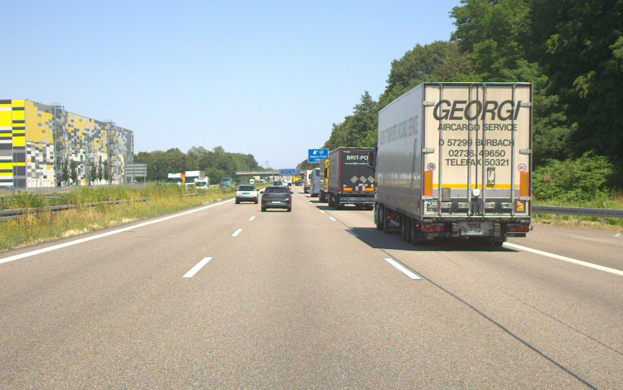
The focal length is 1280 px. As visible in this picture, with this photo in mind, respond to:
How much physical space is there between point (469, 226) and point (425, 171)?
8.71ft

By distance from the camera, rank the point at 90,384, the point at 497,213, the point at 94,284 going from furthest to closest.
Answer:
the point at 497,213, the point at 94,284, the point at 90,384

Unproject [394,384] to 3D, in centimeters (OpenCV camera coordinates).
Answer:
(62, 141, 954)

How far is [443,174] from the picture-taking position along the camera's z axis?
28708 millimetres

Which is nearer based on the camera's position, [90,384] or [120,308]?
[90,384]

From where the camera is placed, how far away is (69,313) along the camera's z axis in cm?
1464

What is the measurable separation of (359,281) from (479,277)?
6.95 ft

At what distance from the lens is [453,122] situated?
2895cm

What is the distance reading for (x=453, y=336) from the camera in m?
12.8

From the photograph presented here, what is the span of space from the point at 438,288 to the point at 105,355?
8458mm

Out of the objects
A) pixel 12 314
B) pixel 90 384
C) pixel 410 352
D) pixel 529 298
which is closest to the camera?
pixel 90 384

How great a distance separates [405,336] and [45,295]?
6102 mm

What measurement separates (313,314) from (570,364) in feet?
14.5

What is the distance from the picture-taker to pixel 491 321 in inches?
561

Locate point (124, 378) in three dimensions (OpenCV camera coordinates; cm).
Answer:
(-144, 140, 982)

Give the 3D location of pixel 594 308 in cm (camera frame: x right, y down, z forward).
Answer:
(352, 141, 1590)

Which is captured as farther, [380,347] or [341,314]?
[341,314]

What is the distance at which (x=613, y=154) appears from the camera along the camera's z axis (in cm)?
7807

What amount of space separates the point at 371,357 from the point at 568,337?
2.64 metres

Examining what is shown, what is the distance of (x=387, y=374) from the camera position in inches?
398

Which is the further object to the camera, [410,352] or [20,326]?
[20,326]

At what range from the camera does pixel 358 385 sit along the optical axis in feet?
31.3

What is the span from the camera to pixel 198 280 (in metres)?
19.8
